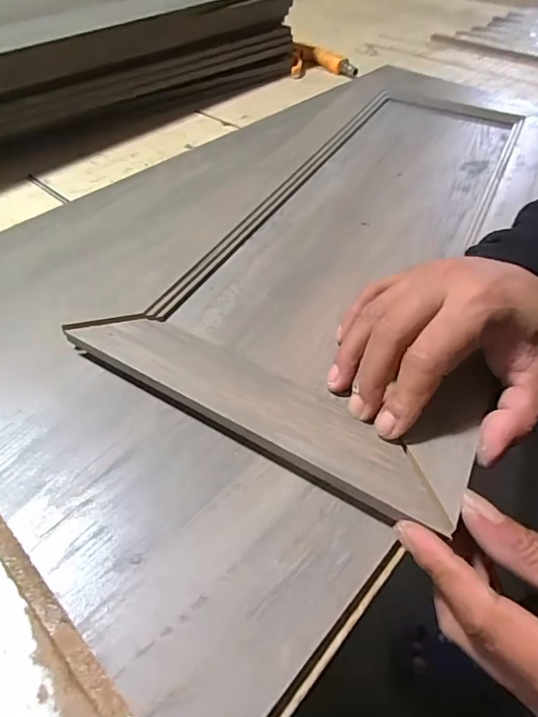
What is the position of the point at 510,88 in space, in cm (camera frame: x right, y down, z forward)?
(32.5, -37.5, 66.8)

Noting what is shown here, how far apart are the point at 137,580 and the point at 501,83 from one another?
2.568ft

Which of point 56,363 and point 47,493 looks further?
point 56,363

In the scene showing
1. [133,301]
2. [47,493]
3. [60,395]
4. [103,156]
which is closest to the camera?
[47,493]

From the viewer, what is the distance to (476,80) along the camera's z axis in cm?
68.2

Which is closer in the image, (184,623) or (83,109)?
(184,623)

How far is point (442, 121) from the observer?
1.765ft

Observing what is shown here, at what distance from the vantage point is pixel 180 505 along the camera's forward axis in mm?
232

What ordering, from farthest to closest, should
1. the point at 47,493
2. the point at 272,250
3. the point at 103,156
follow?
the point at 103,156 > the point at 272,250 > the point at 47,493

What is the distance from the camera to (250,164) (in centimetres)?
45.7

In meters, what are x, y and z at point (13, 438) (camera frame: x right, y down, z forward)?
(-0.144, 0.044, 0.244)

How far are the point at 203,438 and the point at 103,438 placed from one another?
0.186ft

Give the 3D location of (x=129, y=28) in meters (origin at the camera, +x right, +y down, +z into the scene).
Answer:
(-0.152, -0.356, 0.467)

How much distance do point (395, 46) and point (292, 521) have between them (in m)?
0.830

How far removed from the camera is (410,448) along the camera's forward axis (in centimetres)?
24.6

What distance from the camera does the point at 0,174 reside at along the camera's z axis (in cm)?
45.6

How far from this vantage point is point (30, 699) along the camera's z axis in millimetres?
178

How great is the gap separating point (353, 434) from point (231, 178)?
11.73 inches

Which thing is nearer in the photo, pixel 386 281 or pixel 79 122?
pixel 386 281

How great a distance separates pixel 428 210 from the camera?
0.416 meters

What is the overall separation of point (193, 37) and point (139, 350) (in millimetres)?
467

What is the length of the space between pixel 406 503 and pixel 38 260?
1.004 feet

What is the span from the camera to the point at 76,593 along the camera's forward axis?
20.0 centimetres
